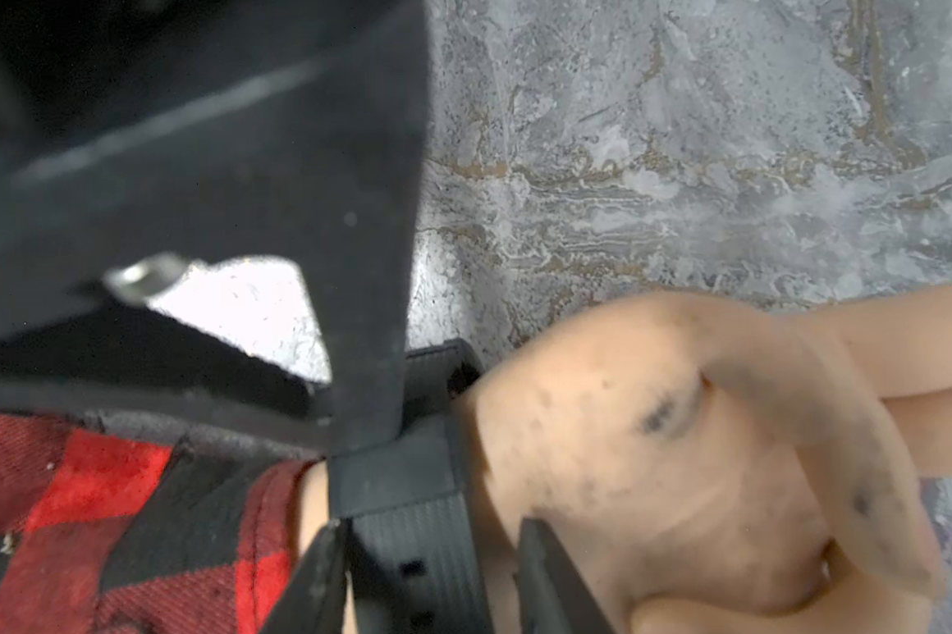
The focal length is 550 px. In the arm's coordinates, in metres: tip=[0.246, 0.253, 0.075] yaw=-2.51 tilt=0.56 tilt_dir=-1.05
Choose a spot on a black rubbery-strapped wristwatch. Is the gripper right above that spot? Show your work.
Black rubbery-strapped wristwatch: at (399, 486)
Where the gripper would land: (441, 553)
Error right in the picture: about -0.008 m
Error up in the picture: about 0.012 m
Picture right, in the arm's axes = (cos(yaw), sin(yaw)) = (cos(-2.51), sin(-2.51)) = (-0.807, -0.590)
Picture up, in the arm's axes = (-sin(yaw), cos(yaw)) = (0.590, -0.807)
Move = error right * picture right + error up * picture up = -0.008 * (-0.807, -0.590) + 0.012 * (0.590, -0.807) = (0.014, -0.005) m
New position = tip + move = (0.246, 0.253) + (0.014, -0.005) = (0.260, 0.248) m
Distance to move = sqrt(0.014^2 + (-0.005)^2) = 0.015 m
Lined up (within 0.02 m)? 0.015 < 0.02, so yes
